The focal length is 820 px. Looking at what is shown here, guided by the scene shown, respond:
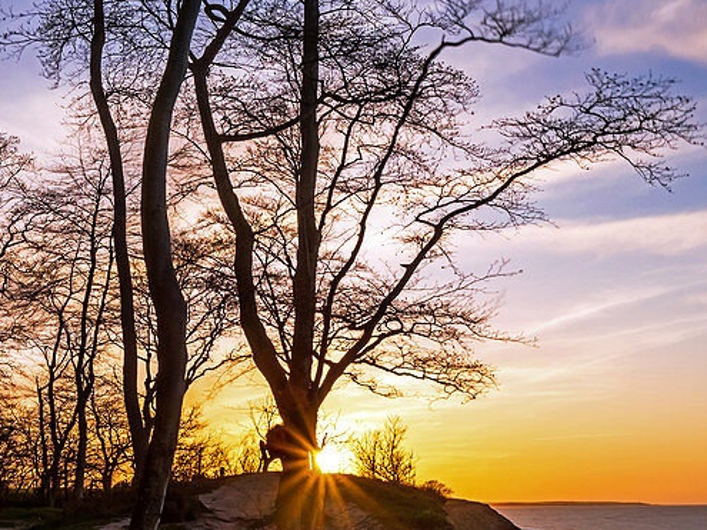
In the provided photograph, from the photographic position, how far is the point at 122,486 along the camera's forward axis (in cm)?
3063

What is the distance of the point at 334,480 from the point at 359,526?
4.84 metres

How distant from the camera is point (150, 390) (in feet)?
102

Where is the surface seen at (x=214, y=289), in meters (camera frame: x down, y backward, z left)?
(0.40, -13.09, 1.99)

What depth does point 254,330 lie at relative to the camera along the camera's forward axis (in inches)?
445

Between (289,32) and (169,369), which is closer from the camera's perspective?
(169,369)

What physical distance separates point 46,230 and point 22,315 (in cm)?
434

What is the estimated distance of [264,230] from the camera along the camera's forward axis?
1312 centimetres

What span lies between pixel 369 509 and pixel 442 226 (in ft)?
58.4

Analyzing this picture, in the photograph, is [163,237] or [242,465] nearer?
[163,237]

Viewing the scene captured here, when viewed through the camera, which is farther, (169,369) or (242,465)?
(242,465)

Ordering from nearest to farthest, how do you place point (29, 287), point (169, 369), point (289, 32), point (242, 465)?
point (169, 369), point (289, 32), point (29, 287), point (242, 465)

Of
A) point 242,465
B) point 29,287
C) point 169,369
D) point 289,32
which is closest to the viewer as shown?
point 169,369

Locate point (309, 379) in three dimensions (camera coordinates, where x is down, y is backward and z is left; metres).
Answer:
(1.59, -11.52, 0.54)

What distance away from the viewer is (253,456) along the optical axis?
4645 cm

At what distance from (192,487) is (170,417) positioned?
21.1 m

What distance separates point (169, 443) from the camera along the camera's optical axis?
8.07 metres

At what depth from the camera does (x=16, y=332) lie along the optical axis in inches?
1233

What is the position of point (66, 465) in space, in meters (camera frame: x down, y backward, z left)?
(9.88, -43.02, 13.55)

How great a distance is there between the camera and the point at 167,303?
8.36 metres

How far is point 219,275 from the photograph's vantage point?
1284 centimetres

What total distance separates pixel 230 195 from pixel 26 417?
34519 millimetres

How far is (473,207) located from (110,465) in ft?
106
